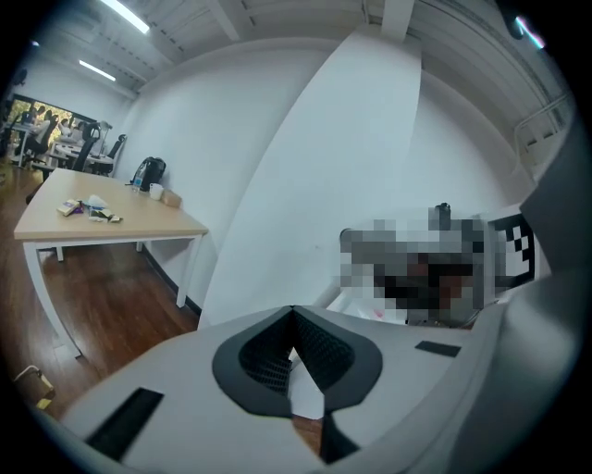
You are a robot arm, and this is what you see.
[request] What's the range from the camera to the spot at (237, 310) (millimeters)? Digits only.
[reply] 577
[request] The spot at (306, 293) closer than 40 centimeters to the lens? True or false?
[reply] False.
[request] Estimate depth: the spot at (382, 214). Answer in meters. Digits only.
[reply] 0.454
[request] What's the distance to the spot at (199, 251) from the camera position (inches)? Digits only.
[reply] 36.0
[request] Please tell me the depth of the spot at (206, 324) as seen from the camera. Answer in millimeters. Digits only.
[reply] 624
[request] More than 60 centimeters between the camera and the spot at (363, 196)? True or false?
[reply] False.
